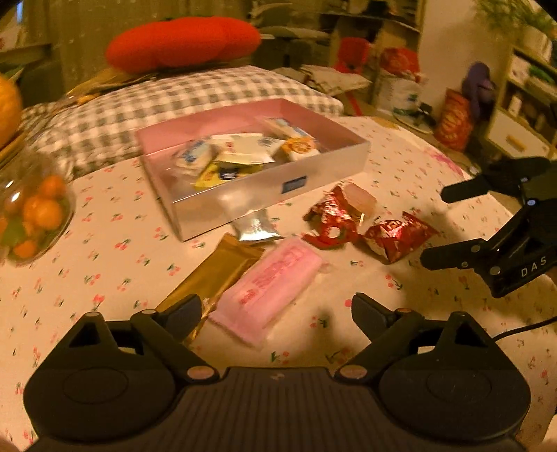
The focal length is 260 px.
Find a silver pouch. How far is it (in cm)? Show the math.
Pixel: (253, 226)
Endpoints: (236, 236), (271, 223)
Size in pixels = sqrt((271 - 236)^2 + (236 - 223)^2) = 37 px
True size ≈ 3.4 cm
Distance = focal length * true size / size in pixels = 260 * 3.4 / 37 = 23.9 cm
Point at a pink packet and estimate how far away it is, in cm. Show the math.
Pixel: (269, 290)
Endpoints: (247, 271), (288, 305)
Size in pixels = sqrt((288 - 247)^2 + (305 - 271)^2) = 53 px
True size ≈ 3.6 cm
Distance = focal length * true size / size in pixels = 260 * 3.6 / 53 = 17.7 cm
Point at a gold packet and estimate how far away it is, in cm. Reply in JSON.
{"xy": [212, 278], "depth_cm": 19.5}
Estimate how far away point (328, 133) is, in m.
0.356
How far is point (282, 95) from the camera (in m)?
0.423
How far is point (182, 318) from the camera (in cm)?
10.7
